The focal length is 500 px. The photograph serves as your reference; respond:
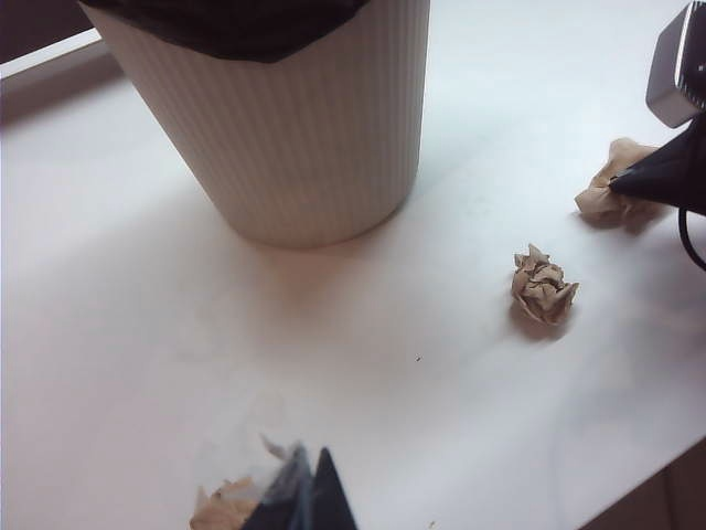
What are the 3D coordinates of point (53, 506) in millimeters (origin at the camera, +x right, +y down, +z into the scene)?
(-201, 156, 326)

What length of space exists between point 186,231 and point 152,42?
0.703ft

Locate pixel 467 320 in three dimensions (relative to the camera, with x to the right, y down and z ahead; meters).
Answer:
(0.076, 0.040, 0.364)

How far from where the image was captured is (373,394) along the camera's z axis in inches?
13.48

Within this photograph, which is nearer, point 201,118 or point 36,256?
point 201,118

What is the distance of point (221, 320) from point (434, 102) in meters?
0.29

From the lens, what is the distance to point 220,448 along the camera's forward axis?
13.15 inches

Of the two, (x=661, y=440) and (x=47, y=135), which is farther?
(x=47, y=135)

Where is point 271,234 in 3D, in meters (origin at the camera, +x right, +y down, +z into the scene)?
(-0.073, -0.026, 0.405)

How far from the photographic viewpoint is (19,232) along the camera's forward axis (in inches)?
18.32

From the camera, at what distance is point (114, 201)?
47.3 centimetres

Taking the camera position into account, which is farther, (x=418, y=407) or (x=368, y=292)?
(x=368, y=292)

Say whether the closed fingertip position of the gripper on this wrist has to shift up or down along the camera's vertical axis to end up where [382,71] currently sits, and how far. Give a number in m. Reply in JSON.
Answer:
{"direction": "up", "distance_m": 0.151}

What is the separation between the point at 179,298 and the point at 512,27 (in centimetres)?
44.9

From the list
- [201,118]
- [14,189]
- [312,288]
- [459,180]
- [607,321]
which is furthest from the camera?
[14,189]

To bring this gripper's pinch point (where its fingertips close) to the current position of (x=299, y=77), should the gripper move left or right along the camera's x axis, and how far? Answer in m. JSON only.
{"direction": "left", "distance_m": 0.024}

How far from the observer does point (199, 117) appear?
0.976 ft

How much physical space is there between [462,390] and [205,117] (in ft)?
0.78

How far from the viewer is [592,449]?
30.8 cm

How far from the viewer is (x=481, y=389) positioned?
0.34 meters

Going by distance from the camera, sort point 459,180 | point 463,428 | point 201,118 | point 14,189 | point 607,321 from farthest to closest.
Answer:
point 14,189
point 459,180
point 607,321
point 463,428
point 201,118

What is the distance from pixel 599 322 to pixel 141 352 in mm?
335

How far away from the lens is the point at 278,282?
0.40m

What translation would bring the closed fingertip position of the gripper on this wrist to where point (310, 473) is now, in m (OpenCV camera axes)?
(-0.024, 0.094, 0.225)

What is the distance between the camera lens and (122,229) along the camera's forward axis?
452 mm

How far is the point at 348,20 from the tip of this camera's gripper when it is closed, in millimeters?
215

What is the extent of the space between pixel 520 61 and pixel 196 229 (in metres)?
0.36
